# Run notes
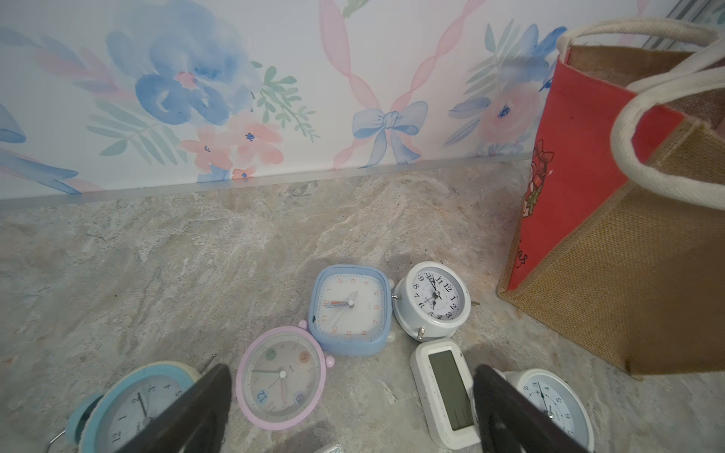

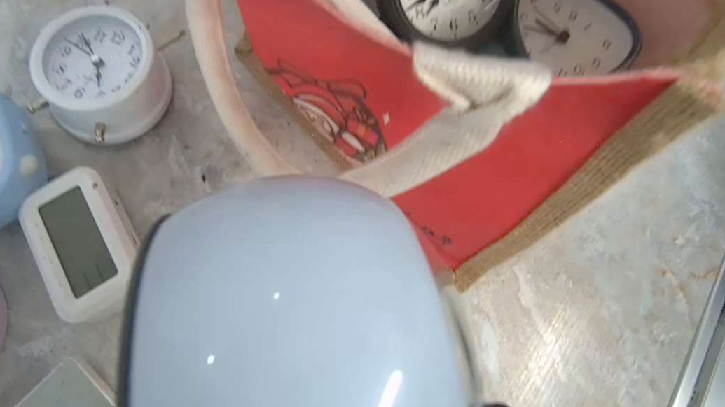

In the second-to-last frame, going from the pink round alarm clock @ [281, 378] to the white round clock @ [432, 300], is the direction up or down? up
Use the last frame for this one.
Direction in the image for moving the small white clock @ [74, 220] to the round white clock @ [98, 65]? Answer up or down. up
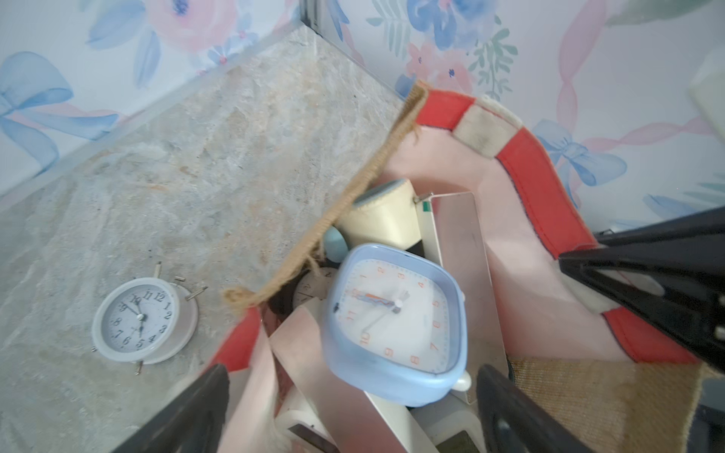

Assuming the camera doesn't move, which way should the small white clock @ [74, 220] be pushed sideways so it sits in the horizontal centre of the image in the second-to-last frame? right
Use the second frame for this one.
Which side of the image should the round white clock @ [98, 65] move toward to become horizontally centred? right
